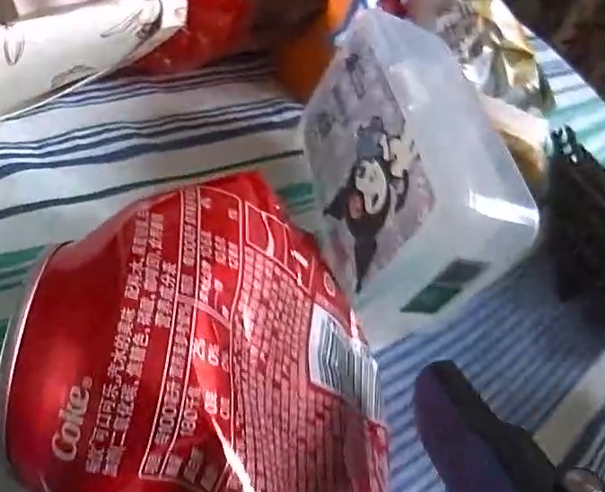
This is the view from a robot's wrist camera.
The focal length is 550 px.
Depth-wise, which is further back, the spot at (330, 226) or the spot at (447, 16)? spot at (447, 16)
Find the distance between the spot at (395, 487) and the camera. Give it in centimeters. 14.0
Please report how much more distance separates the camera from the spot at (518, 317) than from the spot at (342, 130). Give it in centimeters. 3.1
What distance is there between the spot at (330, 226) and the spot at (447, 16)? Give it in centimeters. 14.2
